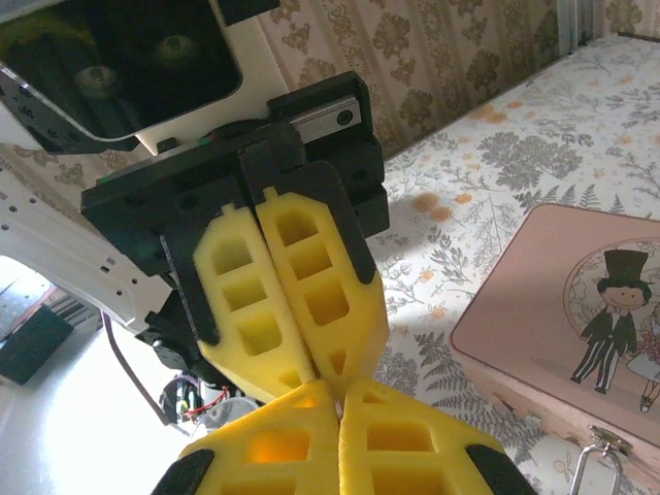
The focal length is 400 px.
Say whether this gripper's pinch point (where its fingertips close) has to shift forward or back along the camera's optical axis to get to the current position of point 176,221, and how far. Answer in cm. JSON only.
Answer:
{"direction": "forward", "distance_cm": 2.2}

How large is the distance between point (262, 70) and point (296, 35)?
56.7 cm

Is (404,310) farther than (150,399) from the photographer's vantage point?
Yes

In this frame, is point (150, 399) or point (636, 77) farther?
point (636, 77)

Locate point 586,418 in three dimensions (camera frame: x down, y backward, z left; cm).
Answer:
(11.0, -25.5, -16.2)

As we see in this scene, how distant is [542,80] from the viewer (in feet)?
2.180

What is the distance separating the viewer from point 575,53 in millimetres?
679

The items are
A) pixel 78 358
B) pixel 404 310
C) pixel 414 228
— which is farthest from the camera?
pixel 78 358

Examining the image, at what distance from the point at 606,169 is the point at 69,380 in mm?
856

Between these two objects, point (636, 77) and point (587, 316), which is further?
point (636, 77)

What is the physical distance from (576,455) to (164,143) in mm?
364

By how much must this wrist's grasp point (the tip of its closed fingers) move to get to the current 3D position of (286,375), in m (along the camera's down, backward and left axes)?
(-0.003, -0.010, 0.013)

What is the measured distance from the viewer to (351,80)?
0.452 feet

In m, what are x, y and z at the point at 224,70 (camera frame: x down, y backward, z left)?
(-0.047, -0.106, 0.029)

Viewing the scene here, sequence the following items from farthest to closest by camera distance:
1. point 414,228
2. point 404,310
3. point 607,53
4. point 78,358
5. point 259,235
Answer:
point 78,358, point 607,53, point 414,228, point 404,310, point 259,235

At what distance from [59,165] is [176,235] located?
650 mm

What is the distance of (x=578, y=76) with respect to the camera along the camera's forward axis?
24.89 inches

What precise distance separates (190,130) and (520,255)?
12.20 inches

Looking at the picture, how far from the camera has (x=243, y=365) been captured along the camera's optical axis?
0.103 metres

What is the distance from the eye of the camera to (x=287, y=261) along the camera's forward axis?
11.0 centimetres

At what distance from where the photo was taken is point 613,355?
271 mm

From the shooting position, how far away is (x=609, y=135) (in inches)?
20.46

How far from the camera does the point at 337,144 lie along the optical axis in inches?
5.88

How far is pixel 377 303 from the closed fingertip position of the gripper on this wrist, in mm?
27

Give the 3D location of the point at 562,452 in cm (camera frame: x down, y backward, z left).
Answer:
(16.3, -31.7, -18.3)

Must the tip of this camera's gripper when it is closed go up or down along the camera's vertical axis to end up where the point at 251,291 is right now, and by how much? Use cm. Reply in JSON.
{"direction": "up", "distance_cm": 2.3}

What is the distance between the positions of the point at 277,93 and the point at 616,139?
0.542 meters
